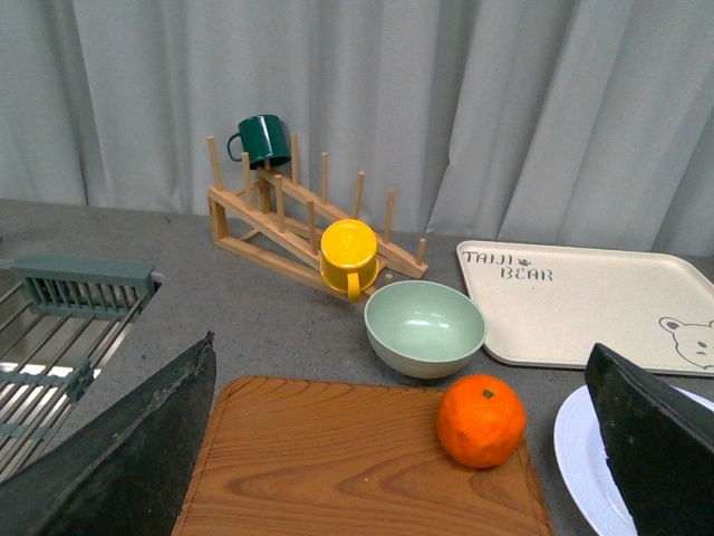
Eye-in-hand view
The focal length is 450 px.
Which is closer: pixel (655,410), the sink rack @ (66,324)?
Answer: pixel (655,410)
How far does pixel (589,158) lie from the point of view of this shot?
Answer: roughly 691mm
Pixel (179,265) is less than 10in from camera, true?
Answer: no
